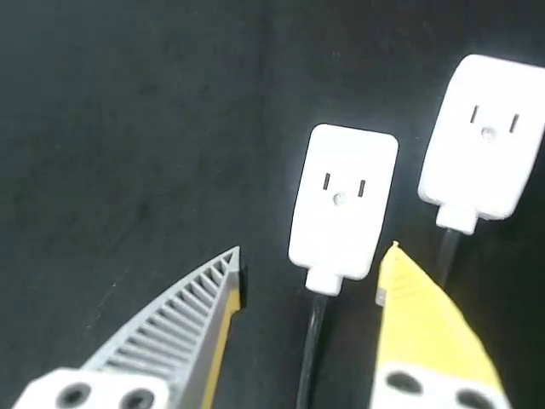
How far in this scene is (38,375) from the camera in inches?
6.49

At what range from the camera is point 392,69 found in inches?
5.85

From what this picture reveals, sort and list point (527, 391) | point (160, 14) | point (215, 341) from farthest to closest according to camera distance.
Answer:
point (160, 14) → point (527, 391) → point (215, 341)

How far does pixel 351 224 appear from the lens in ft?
0.42

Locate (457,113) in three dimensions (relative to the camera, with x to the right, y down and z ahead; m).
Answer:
(0.062, -0.027, 0.125)

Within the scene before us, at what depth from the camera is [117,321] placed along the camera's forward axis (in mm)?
160

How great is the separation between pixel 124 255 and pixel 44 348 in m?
0.05

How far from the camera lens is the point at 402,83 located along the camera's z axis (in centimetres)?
14.7

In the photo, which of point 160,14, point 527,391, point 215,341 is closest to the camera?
point 215,341

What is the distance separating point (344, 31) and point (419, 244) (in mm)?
87

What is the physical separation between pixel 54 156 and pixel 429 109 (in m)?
0.16

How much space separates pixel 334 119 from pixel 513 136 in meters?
0.06

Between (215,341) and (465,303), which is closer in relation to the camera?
(215,341)

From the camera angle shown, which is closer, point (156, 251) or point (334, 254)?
point (334, 254)

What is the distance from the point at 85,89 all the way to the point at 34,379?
0.13 m

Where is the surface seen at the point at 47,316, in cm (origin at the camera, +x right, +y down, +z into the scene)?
(-9.2, 5.0, 16.7)

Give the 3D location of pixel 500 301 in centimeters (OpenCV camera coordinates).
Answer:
(8.1, 3.5, 13.4)

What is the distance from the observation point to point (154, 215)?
0.16 meters

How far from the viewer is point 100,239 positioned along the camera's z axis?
0.542 ft

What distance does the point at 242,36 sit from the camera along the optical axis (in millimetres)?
162

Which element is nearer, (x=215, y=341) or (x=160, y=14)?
(x=215, y=341)

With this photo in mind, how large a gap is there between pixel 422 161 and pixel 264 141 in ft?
0.20

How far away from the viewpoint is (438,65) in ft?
0.48
